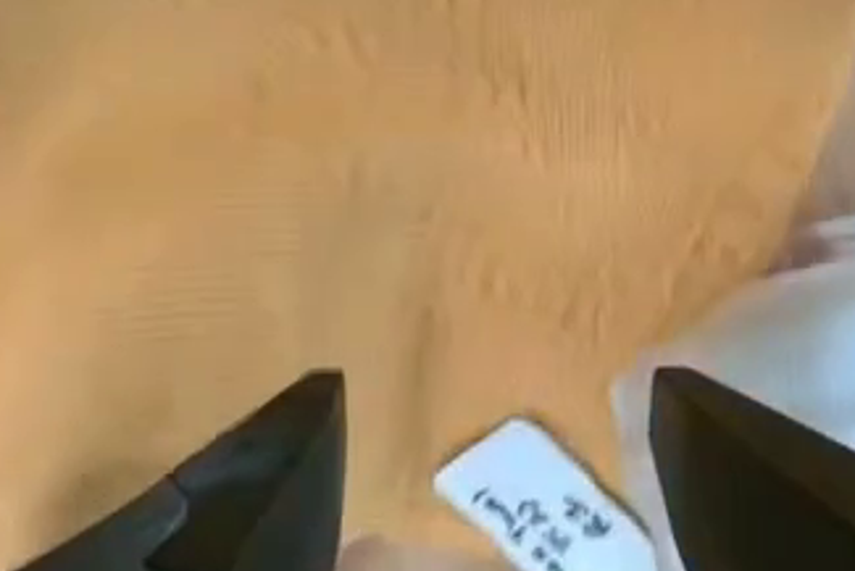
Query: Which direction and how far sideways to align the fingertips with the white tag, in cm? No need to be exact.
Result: 1 to the right
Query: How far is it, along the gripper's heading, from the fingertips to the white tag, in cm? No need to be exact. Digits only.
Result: 6
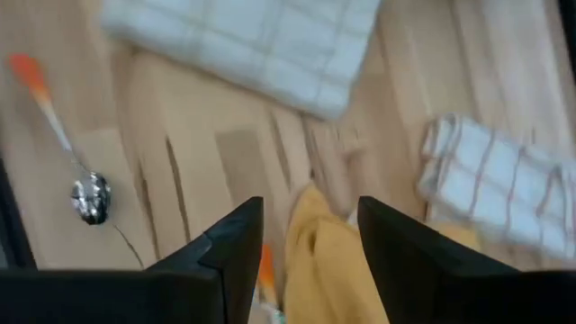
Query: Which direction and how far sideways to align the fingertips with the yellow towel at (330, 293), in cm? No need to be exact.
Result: 3 to the right
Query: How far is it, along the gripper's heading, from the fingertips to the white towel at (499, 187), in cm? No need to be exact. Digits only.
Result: 23
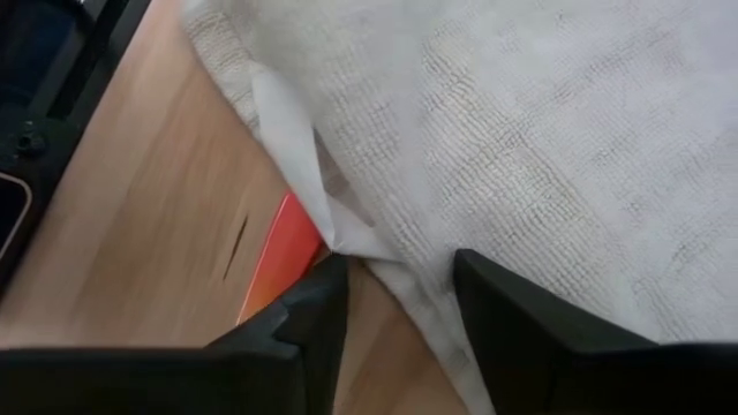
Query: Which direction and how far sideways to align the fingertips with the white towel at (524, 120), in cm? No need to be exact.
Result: 3 to the right
